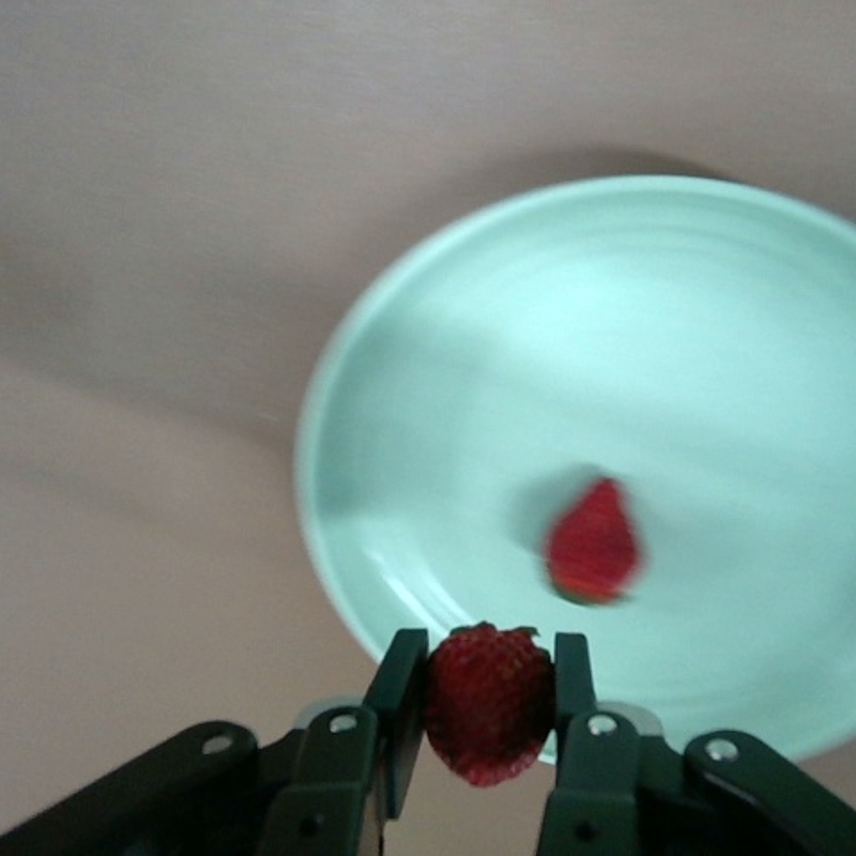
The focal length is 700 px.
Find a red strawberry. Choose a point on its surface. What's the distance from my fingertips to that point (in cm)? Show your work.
Where the fingertips would meet: pixel (489, 696), depth: about 16.4 cm
Red strawberry: pixel (488, 694), depth: about 13.9 cm
Forward = object depth - fingertip depth = 13.9 - 16.4 = -2.5 cm
Right of the fingertips: about 0.1 cm
Down from the fingertips: about -1.0 cm
Total distance = sqrt(forward^2 + right^2 + down^2) = sqrt((-2.5)^2 + 0.1^2 + (-1.0)^2) = 2.7 cm
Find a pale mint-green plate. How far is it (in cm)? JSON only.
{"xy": [703, 342], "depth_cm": 19.6}
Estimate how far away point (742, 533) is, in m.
0.220
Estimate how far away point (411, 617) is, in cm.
24.1
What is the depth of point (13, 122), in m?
0.198
